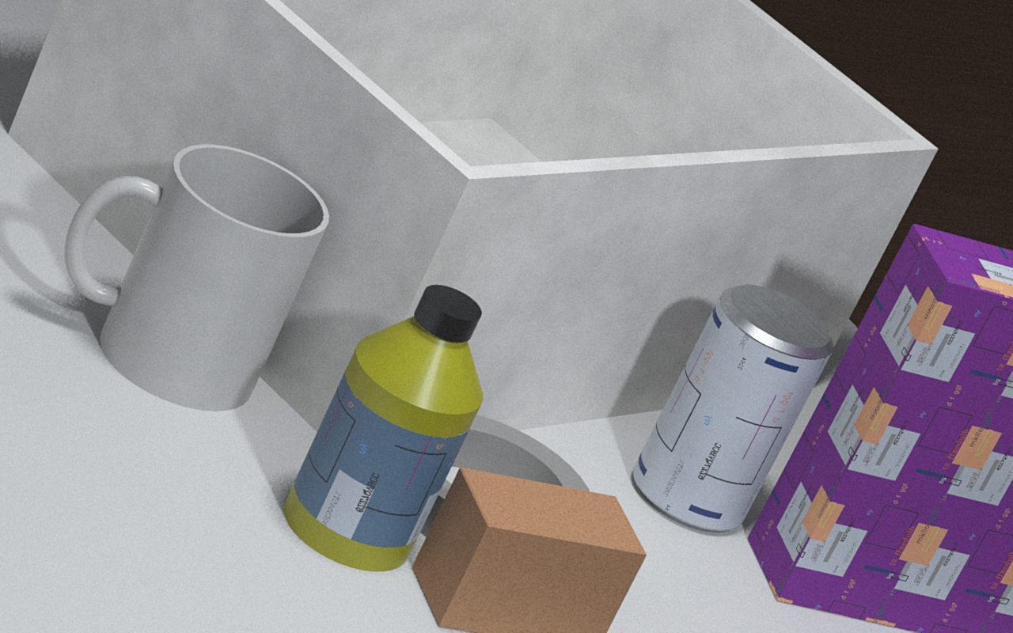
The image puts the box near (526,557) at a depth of 1.79 m.
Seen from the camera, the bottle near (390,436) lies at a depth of 1.78 m.
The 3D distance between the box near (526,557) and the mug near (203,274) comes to 0.22 m.
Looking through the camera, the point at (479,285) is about 1.89 m away.
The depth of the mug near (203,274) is 1.85 m.
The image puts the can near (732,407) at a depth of 1.95 m.
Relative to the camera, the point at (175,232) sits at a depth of 1.85 m.
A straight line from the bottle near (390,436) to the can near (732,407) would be 0.25 m long.
